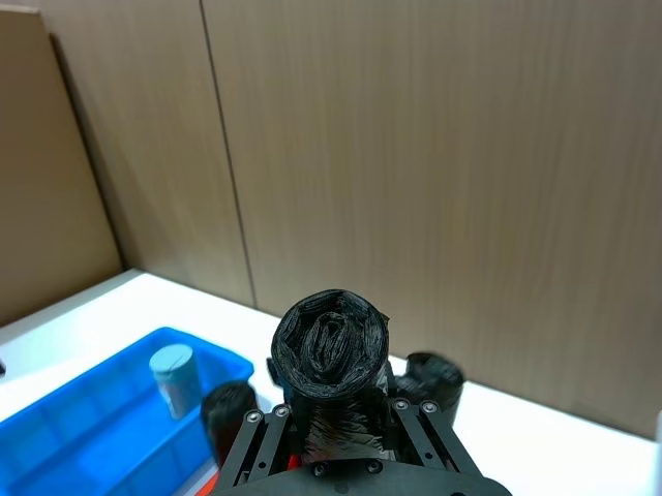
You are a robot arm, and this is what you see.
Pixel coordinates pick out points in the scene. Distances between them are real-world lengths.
Determine the distance from the point at (523, 55) to the point at (369, 394). Answer in a sentence.
The real-world distance between the point at (523, 55) and the point at (369, 394) is approximately 356 mm.
what depth is the point at (369, 394) at
Tell me briefly.
The point at (369, 394) is at a depth of 120 mm.
How far from the camera would you say the point at (523, 55) is? Tell me briefly.
The point at (523, 55) is at a depth of 356 mm.
Would you say the point at (140, 16) or the point at (51, 30) is farther from the camera? Answer in a sentence.
Between the point at (140, 16) and the point at (51, 30), the more distant from the lens is the point at (51, 30).
